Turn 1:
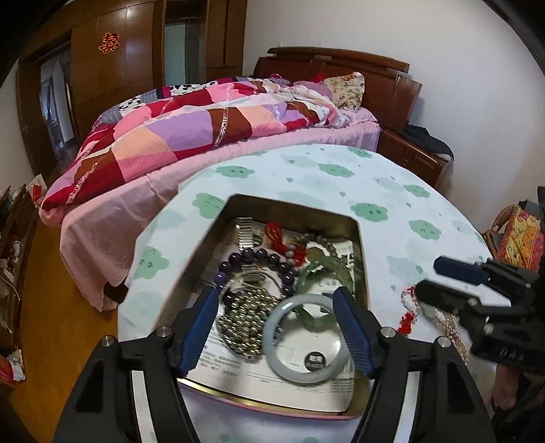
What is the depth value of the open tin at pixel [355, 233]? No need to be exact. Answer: It's about 220 millimeters away.
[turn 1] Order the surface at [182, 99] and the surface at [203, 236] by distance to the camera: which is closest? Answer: the surface at [203, 236]
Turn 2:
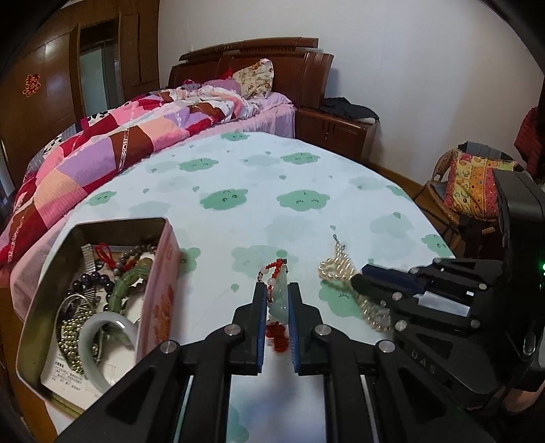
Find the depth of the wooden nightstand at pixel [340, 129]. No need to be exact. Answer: 1204 millimeters or so.
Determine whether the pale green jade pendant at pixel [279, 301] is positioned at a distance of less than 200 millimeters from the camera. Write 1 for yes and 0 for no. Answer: 1
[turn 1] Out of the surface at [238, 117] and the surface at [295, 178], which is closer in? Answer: The surface at [295, 178] is nearer.
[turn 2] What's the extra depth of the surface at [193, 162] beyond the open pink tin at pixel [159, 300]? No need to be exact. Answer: Depth difference is 202 millimeters.
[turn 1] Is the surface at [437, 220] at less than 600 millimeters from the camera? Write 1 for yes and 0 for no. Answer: 1
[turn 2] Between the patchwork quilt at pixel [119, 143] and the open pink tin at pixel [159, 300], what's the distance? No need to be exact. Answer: Estimated: 818 millimeters.
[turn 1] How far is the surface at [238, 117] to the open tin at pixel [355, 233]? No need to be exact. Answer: Roughly 803 millimeters.
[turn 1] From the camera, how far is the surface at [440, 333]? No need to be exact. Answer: I'd estimate 163 millimeters.
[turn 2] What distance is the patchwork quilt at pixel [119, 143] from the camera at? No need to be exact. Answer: Approximately 606 millimeters.
